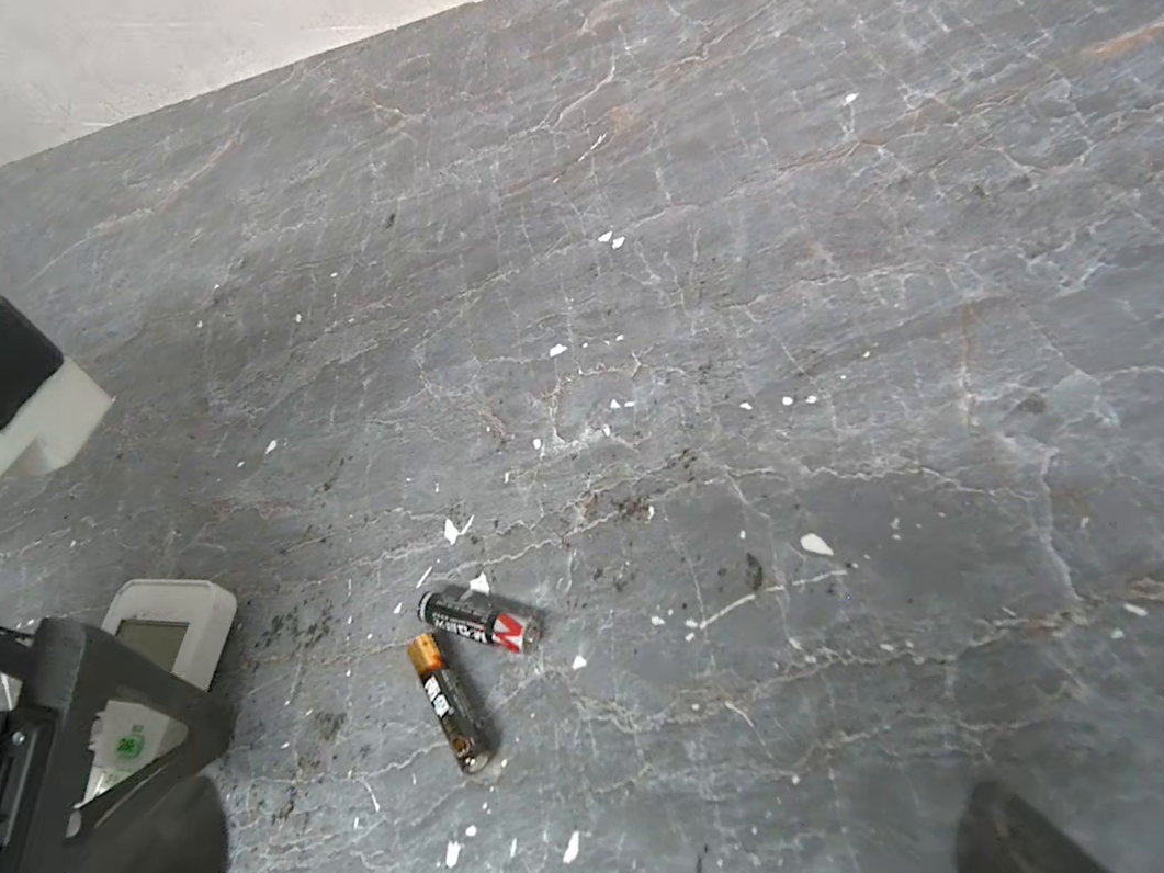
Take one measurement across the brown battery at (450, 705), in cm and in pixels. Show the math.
Actual size ≈ 4.3 cm
Opposite edges: (416, 637), (481, 768)
Size in the image = √((481 - 416)² + (768 - 637)²) = 146 px
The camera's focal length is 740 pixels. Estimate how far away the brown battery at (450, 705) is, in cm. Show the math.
Distance = focal length × actual size / size in the image = 740 × 4.3 / 146 = 21.8 cm
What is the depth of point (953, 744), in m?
0.177
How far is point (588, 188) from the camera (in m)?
0.331
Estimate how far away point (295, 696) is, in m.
0.256
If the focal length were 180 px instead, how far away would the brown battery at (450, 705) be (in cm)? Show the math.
Distance = focal length × actual size / size in the image = 180 × 4.3 / 146 = 5.3 cm
